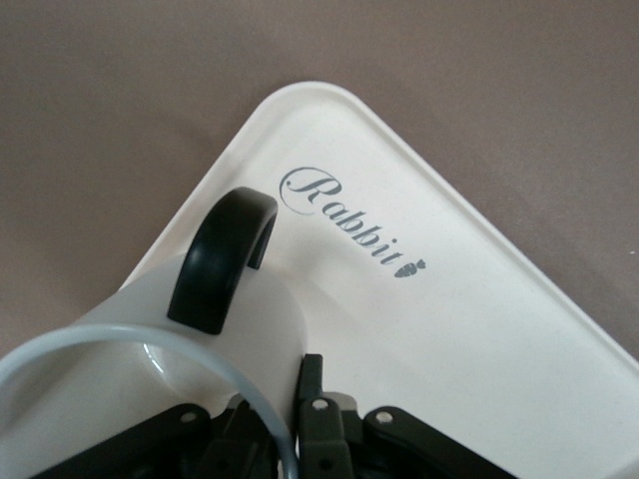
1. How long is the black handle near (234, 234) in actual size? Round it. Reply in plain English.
Along its longest axis, the black handle near (234, 234) measures 5 centimetres.
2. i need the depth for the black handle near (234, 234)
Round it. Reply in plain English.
From the lens, the black handle near (234, 234) is about 11 centimetres away.
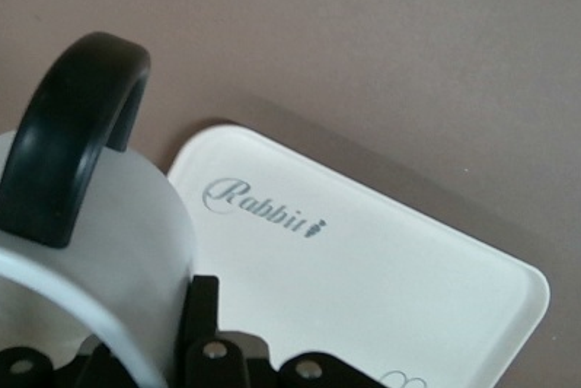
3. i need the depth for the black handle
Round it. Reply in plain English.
From the lens, the black handle is about 11 centimetres away.
